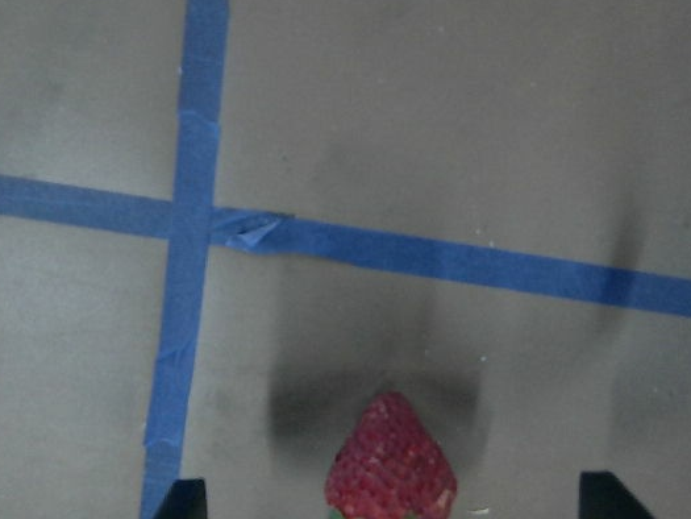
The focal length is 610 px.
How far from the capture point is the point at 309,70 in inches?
5.71

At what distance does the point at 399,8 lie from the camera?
0.142 meters

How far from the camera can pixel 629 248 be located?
0.509ft

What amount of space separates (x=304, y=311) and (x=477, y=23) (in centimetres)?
8.1

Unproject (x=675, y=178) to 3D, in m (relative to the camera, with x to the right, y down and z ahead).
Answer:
(0.081, -0.020, 0.151)

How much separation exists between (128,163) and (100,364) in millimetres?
54

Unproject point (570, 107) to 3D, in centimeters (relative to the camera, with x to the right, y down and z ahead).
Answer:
(5.4, -3.6, 14.7)

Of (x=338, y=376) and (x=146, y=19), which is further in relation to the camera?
(x=338, y=376)

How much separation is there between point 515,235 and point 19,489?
0.153 m

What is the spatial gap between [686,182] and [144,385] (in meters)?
0.148

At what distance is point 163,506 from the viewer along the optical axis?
130 millimetres

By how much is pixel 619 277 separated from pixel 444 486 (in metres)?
0.069

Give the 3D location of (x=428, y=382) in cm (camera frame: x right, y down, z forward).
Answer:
(2.2, 3.3, 16.3)

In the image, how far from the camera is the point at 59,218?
0.153m

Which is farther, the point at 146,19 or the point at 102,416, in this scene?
the point at 102,416

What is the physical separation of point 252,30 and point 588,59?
0.260 feet

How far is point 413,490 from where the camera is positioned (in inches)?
5.55

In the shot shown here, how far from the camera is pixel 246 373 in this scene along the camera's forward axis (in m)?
0.162

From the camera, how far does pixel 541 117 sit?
14.8cm

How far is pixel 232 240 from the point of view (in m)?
0.154

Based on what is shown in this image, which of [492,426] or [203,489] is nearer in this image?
[203,489]
